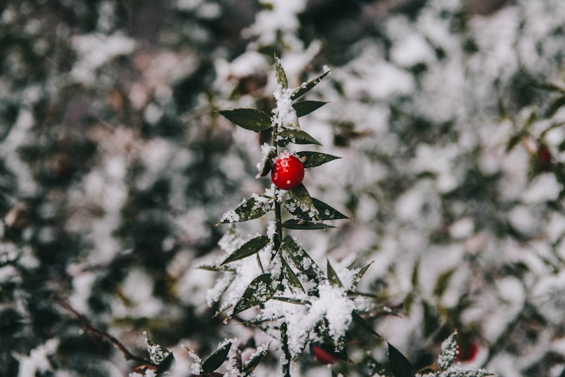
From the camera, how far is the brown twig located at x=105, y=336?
approx. 176mm
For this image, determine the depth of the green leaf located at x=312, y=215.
approx. 135mm
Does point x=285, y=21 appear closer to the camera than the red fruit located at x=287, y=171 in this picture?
no
